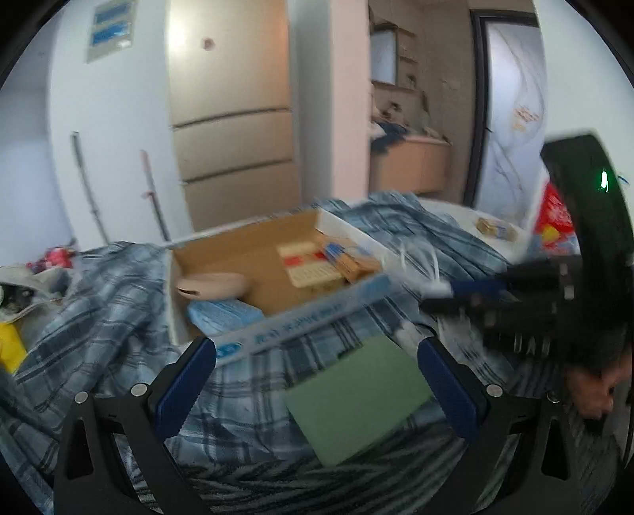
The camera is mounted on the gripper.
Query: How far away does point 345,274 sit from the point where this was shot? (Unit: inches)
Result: approximately 10.2 in
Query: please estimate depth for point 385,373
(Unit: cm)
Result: approximately 16.1 cm
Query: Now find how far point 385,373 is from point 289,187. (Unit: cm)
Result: approximately 106.2 cm
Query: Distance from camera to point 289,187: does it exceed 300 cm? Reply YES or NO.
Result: NO
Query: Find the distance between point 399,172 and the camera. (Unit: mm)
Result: approximately 1439 mm
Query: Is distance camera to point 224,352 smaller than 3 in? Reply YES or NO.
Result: NO
